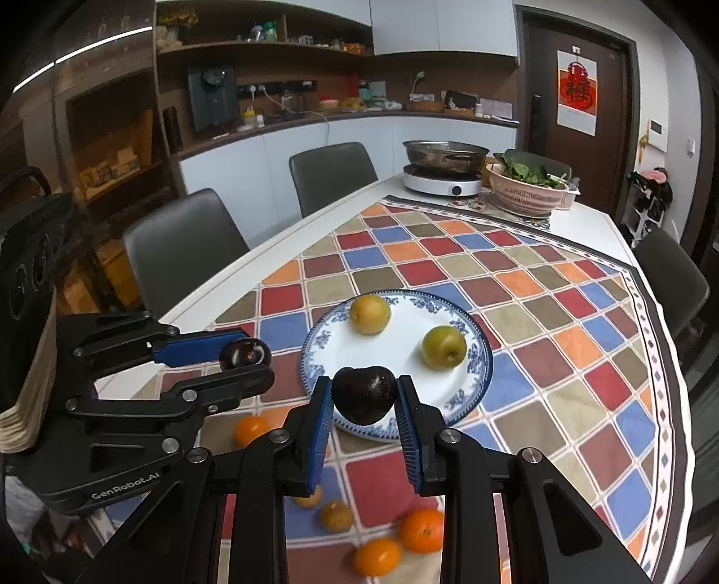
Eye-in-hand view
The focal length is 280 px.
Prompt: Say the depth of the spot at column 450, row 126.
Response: around 5.0 ft

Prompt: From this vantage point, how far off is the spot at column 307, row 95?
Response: around 4.6 ft

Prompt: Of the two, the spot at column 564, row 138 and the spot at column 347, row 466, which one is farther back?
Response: the spot at column 564, row 138

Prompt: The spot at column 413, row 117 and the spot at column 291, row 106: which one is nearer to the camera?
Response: the spot at column 291, row 106

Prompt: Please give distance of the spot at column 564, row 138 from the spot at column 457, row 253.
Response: around 6.7 ft

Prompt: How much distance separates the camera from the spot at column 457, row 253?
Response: around 1.6 ft

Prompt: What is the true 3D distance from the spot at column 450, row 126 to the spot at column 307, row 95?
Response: around 3.2 ft

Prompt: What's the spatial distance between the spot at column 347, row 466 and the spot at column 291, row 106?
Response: around 5.8 ft

